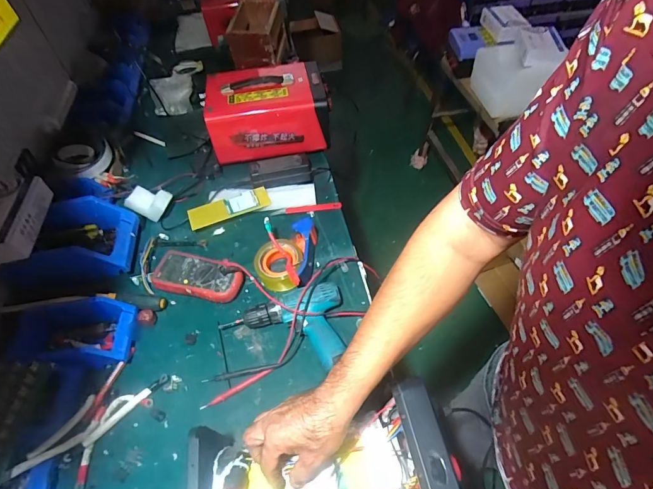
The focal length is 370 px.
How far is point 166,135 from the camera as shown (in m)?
1.110

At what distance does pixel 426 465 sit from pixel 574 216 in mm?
343

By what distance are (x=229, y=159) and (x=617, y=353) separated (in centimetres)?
103.9

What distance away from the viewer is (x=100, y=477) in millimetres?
574

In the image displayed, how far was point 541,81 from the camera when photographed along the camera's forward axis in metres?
1.283

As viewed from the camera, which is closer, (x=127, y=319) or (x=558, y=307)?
(x=558, y=307)

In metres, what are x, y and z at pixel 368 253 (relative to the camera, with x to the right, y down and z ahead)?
(0.217, 0.047, 1.935)

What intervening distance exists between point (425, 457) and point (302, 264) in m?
0.410

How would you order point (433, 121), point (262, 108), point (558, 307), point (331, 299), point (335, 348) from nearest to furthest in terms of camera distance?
point (558, 307) < point (335, 348) < point (331, 299) < point (262, 108) < point (433, 121)

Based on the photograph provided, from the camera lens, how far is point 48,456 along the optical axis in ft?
1.846

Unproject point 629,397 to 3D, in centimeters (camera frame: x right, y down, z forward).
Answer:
(16.0, 8.1, 19.1)

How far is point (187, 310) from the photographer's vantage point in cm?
76.8

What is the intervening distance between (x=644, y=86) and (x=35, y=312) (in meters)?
0.907

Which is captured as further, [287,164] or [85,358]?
[287,164]

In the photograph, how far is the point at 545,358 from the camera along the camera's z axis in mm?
267

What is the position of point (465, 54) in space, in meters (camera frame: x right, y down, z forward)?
(0.548, -0.747, 1.500)

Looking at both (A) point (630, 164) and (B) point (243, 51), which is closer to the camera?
(A) point (630, 164)

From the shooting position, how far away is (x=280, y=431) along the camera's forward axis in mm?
416

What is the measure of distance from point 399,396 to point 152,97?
1143mm

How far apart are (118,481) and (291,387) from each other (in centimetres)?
29.5

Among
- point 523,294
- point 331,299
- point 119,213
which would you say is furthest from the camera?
point 119,213

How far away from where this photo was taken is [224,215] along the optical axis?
0.873 m

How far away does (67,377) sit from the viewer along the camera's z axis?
644 millimetres
